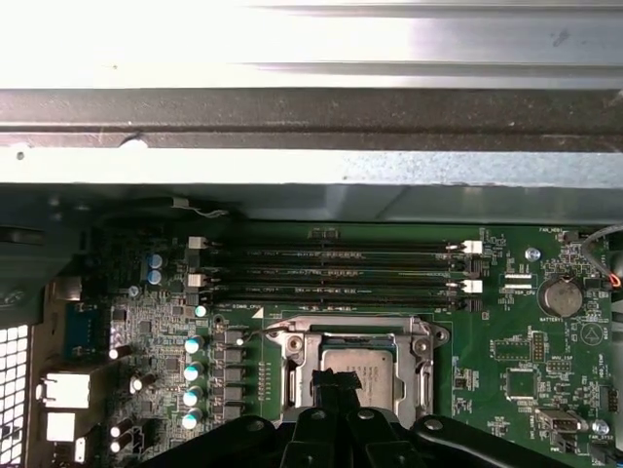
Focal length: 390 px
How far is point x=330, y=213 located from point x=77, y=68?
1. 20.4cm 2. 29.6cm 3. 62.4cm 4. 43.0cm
1.
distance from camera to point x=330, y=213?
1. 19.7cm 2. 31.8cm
1.
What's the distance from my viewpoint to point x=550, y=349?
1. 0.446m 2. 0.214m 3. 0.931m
2.
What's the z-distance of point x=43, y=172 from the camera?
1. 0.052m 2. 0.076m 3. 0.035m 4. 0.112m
2.
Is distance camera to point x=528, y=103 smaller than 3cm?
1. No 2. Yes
1.
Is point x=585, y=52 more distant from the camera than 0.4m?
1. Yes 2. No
2.
